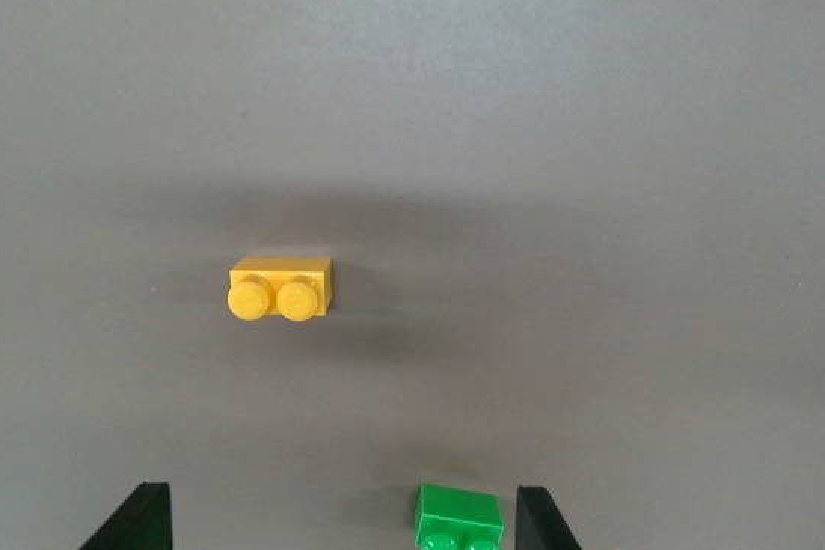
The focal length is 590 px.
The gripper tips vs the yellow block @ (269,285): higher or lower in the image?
lower

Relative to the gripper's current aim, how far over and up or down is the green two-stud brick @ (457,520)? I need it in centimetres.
right by 6.6, down by 14.3

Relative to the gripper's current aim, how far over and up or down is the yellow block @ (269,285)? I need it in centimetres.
left by 6.4, up by 3.8

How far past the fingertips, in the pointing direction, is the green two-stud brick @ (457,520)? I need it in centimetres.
26.1

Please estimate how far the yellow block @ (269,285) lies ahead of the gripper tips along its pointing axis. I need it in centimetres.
22.1

